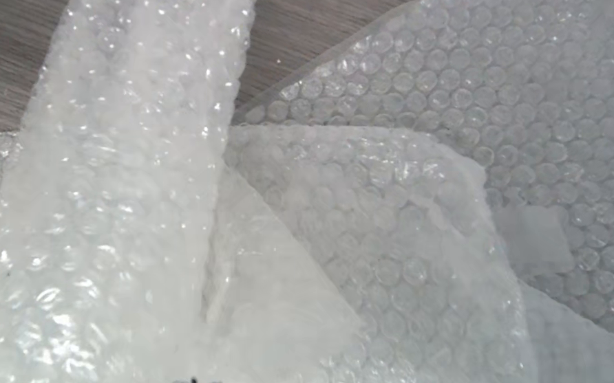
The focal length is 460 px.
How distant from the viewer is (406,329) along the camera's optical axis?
7.68 inches

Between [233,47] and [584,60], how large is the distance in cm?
17.3

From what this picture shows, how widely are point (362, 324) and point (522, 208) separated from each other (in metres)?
0.088

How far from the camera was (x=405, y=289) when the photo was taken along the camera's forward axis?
19.9cm

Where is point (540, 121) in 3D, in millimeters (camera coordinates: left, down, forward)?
(-100, -31, 232)

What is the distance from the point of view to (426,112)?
223 mm

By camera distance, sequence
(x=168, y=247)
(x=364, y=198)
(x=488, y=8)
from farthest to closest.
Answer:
(x=488, y=8)
(x=364, y=198)
(x=168, y=247)

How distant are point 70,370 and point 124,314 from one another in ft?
0.061

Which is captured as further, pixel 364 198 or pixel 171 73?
pixel 364 198

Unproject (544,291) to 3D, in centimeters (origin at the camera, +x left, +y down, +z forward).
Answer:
(-9.3, 3.6, 22.0)

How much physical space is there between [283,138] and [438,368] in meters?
0.101

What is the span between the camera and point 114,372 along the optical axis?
11.9 cm

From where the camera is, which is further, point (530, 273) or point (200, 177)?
point (530, 273)

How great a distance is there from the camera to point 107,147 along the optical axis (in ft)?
0.434

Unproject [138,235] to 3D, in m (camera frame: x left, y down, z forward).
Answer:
(0.049, 0.012, 0.127)

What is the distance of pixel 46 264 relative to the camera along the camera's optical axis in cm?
11.9

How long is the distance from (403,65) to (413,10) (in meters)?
0.026

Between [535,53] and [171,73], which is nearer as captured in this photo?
[171,73]

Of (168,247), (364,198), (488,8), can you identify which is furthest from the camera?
(488,8)

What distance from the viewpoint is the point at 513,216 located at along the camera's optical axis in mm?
223

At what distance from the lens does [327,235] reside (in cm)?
19.8

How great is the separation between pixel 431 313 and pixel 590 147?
0.342 feet

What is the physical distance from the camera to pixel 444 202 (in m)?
0.207
